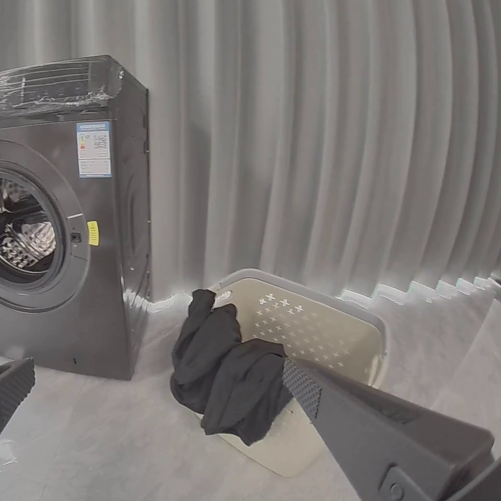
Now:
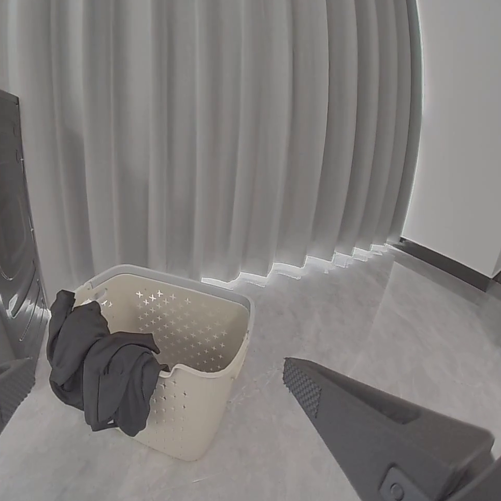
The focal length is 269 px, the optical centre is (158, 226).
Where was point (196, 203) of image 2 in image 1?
[315, 213]
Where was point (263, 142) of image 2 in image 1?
[386, 155]
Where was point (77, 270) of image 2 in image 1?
[185, 267]
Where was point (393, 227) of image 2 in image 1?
[499, 260]
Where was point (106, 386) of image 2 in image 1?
[240, 393]
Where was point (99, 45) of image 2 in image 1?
[229, 43]
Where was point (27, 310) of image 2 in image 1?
[138, 302]
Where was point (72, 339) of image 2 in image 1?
[210, 341]
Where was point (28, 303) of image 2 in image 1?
[139, 295]
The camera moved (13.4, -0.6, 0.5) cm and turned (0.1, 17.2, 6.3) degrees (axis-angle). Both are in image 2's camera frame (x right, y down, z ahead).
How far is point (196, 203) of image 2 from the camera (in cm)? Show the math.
In image 1: (315, 213)
Lens distortion: too large to triangulate
Depth ≈ 106.0 cm
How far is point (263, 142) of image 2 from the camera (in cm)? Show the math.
In image 1: (386, 155)
Lens distortion: too large to triangulate
Depth ≈ 108.1 cm
